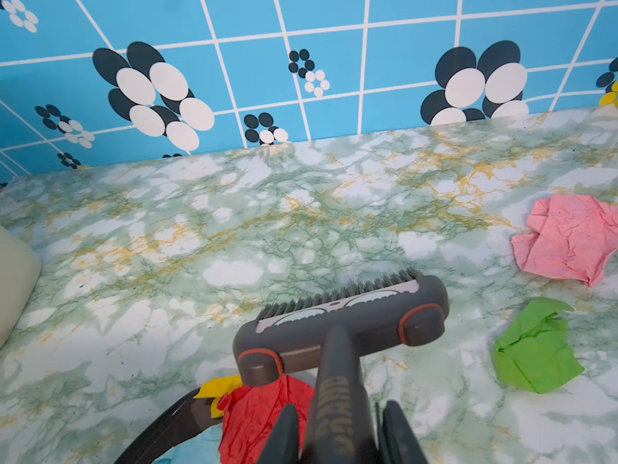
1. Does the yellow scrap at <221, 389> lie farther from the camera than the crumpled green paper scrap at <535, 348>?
yes
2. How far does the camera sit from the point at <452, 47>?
0.417 m
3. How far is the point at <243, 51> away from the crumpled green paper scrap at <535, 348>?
0.489 m
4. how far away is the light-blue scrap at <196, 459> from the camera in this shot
0.071 m
